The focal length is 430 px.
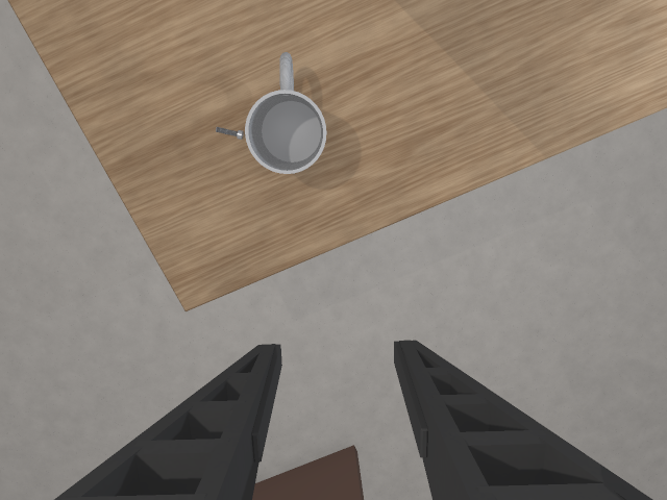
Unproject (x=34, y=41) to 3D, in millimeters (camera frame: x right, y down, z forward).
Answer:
(-307, -215, 447)

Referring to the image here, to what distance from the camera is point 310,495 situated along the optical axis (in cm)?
147.9

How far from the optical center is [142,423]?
5.101 feet

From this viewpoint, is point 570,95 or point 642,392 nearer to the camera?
point 570,95

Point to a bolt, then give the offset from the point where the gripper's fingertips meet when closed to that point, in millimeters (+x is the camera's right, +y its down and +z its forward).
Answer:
(230, 132), offset (-113, -153, 365)

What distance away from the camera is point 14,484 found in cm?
159.9

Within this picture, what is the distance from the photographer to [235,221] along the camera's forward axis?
50.7cm

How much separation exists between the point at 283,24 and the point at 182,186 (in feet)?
0.677

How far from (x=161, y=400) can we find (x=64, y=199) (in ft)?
2.451

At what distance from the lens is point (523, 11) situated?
1.512ft

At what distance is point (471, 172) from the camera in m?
0.504

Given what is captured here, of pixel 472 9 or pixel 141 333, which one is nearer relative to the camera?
pixel 472 9

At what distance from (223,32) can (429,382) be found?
18.37 inches

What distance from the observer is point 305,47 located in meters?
0.460

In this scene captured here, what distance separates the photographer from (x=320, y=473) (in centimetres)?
155.2

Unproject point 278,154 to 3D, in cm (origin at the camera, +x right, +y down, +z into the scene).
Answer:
(-6.1, -10.6, 48.5)

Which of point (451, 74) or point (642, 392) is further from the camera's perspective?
point (642, 392)

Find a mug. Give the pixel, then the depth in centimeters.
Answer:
(286,126), 47.7 centimeters
